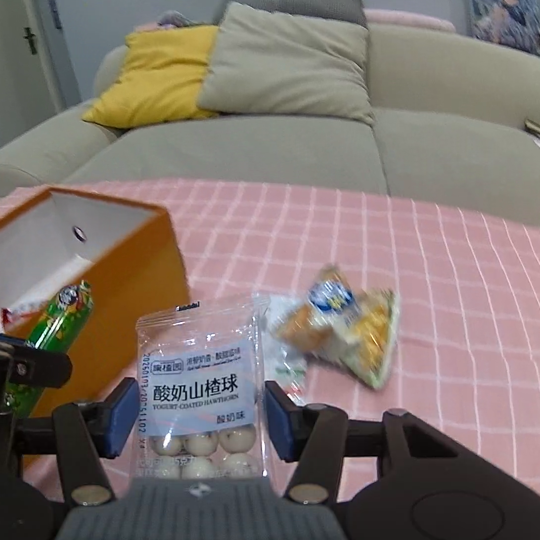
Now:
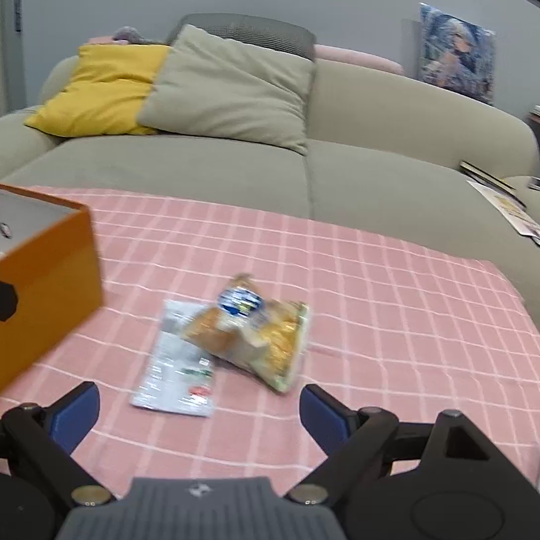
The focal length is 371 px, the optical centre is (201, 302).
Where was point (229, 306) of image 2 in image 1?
[321, 302]
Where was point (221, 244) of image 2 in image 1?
[302, 230]
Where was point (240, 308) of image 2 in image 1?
[332, 304]
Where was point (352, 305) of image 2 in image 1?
[438, 289]
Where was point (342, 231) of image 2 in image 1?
[421, 207]
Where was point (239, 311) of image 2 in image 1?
[331, 308]
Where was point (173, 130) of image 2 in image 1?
[236, 111]
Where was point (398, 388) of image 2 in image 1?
[487, 378]
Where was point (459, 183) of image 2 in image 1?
[526, 145]
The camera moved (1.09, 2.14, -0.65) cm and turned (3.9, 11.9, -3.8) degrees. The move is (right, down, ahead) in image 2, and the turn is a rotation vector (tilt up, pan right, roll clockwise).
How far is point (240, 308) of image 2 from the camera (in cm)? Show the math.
In image 1: (332, 304)
Lens distortion: too large to triangulate
Estimated depth ≈ 29.7 cm
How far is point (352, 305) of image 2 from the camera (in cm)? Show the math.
In image 1: (438, 289)
Lens distortion: too large to triangulate
Estimated depth ≈ 39.2 cm
